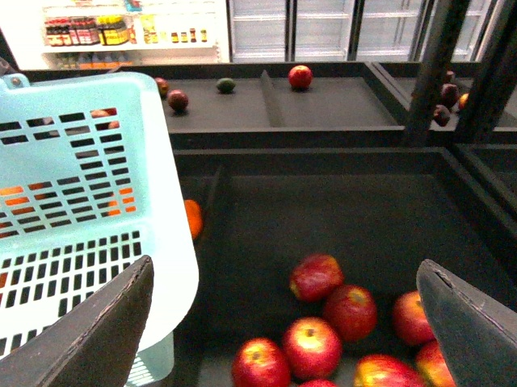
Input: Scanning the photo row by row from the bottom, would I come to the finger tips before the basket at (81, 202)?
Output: Yes.
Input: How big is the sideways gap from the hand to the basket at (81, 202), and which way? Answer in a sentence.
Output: The side offset from the fingertips to the basket works out to 22.7cm to the left.
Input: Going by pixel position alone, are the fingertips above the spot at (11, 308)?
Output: Yes.
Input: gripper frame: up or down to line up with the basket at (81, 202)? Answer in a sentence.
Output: In the tool frame, pointing straight at the basket at (81, 202) requires the gripper to move down.
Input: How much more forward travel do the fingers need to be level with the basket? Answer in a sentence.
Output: Projected onto the approach axis, the distance from the fingertips to the basket comes to 26.0cm.
